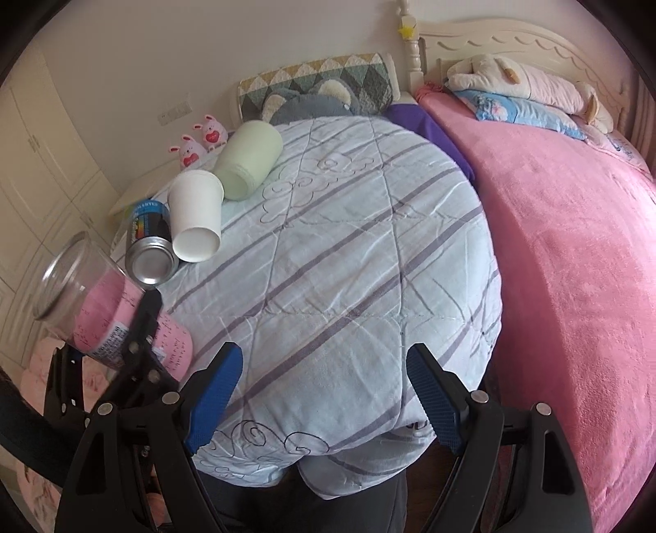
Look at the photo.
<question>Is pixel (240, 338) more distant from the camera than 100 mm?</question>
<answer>Yep</answer>
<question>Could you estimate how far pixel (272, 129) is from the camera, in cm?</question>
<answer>29.6 cm</answer>
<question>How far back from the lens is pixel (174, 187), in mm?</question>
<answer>240 mm</answer>
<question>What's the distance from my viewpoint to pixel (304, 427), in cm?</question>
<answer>13.8 cm</answer>
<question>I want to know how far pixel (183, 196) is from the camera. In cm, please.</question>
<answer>23.2 cm</answer>
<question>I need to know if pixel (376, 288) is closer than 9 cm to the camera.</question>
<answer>Nope</answer>
